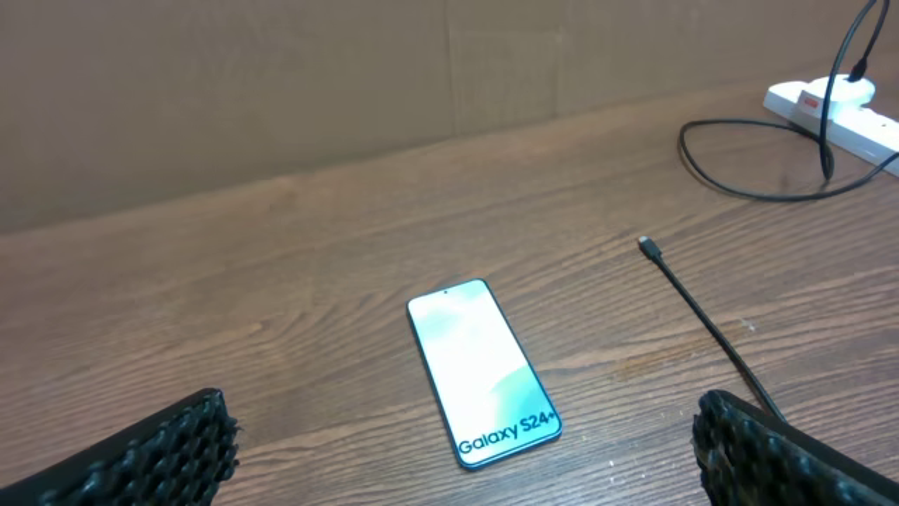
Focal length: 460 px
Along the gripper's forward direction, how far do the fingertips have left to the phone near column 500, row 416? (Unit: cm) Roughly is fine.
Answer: 17
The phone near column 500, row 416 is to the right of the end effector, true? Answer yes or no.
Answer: yes
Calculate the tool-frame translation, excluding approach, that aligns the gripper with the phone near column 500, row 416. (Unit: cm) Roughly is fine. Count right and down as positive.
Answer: 4, 17
